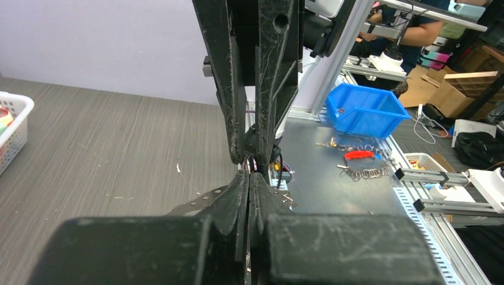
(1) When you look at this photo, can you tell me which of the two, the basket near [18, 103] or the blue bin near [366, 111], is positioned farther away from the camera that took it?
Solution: blue bin
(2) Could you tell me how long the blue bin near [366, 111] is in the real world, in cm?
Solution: 27.6
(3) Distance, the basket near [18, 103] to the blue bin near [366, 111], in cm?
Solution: 91.8
